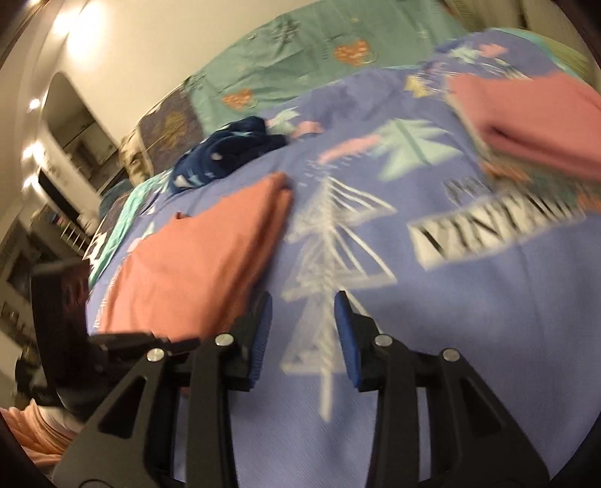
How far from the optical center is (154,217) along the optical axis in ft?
1.831

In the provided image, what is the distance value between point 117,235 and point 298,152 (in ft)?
2.799

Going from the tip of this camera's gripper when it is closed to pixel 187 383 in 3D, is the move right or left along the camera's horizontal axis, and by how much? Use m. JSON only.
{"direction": "left", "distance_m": 0.039}

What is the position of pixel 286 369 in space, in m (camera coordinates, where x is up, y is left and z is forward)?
(-0.095, 0.011, 0.146)

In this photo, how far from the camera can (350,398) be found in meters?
0.113

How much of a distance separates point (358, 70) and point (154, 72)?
4.157 ft

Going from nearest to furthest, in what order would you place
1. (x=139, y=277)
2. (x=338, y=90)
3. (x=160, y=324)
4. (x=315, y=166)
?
1. (x=160, y=324)
2. (x=315, y=166)
3. (x=139, y=277)
4. (x=338, y=90)

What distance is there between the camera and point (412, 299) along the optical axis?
5.20 inches

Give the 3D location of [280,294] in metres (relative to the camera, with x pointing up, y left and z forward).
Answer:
(-0.049, 0.017, 0.191)

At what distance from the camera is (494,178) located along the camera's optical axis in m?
0.116

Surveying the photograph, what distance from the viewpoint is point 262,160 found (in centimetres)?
40.2

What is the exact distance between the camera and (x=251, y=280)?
0.204m

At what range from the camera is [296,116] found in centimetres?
57.6

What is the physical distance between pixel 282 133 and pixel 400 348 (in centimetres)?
60.3

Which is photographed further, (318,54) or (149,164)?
(149,164)

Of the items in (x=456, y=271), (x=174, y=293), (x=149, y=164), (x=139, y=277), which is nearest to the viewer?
(x=456, y=271)

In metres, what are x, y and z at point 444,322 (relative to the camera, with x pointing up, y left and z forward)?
(-0.052, -0.087, 0.113)

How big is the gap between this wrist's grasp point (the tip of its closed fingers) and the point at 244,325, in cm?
4.9

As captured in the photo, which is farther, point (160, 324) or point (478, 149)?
point (160, 324)

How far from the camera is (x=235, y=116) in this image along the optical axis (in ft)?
3.273

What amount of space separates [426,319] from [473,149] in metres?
0.155

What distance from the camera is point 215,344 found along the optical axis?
0.072 meters

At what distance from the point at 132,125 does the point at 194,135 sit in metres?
0.785

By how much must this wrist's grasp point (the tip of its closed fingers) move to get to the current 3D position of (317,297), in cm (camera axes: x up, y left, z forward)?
(-0.9, -1.1, 3.8)

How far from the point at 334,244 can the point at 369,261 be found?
0.036 metres

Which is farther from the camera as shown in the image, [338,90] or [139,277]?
[338,90]

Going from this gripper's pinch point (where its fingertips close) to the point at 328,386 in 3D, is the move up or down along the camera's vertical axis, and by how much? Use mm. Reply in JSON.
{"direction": "down", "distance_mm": 58}
